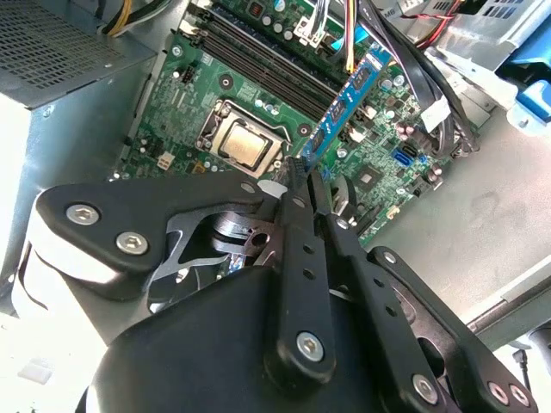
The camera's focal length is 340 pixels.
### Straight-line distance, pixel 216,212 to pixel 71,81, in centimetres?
In the real scene, pixel 216,212 and pixel 71,81 are separated by 13.4 cm, point to point.

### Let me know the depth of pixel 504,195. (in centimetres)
Measured from the camera, pixel 504,195 is 22.8 cm away.

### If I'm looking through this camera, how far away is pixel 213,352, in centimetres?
Seen from the camera, pixel 213,352 lies at a depth of 6.4 cm.

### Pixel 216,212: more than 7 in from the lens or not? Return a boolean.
False

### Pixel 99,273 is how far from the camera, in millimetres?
From the lens, pixel 99,273 is about 71 mm away.

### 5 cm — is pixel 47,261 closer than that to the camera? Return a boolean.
False

